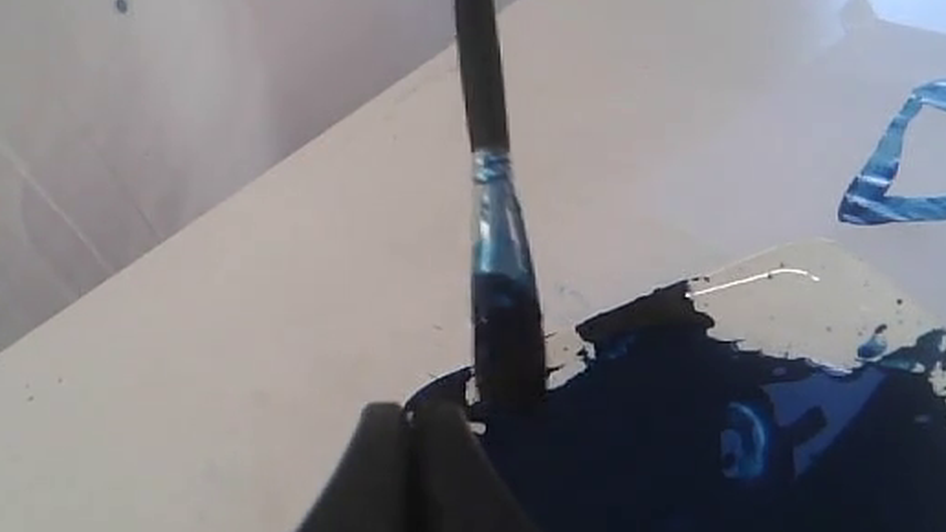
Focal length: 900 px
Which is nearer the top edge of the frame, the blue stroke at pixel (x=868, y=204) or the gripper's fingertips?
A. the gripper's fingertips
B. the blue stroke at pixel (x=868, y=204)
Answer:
B. the blue stroke at pixel (x=868, y=204)
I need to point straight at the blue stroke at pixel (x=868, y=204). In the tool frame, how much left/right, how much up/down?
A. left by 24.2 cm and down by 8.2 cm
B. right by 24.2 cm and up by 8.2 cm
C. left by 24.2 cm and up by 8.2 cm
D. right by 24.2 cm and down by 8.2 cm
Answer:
D. right by 24.2 cm and down by 8.2 cm
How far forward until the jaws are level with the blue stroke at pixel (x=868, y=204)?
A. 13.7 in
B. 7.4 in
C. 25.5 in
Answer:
A. 13.7 in
